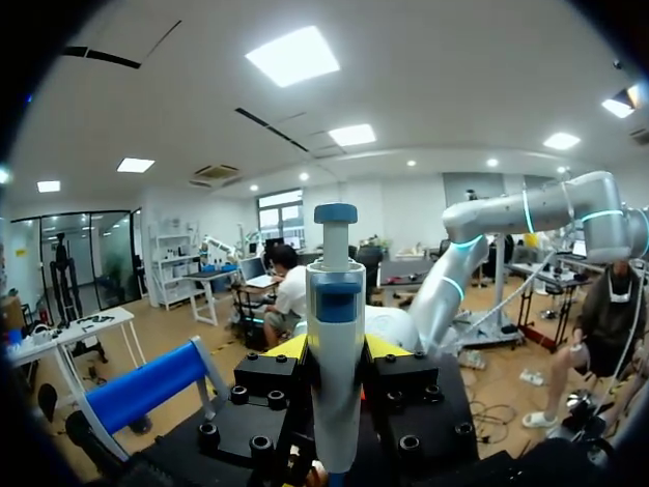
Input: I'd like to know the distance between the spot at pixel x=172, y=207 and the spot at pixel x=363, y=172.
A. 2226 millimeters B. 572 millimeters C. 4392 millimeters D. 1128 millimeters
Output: C
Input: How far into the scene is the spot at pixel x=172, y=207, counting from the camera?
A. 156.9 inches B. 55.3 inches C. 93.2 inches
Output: A
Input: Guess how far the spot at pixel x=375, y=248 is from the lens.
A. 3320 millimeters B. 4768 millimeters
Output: A
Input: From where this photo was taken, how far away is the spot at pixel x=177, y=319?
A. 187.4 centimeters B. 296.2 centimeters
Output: B
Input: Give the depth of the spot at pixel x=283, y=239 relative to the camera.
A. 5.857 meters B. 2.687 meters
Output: A
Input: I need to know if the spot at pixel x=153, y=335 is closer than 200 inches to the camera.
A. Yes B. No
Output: A
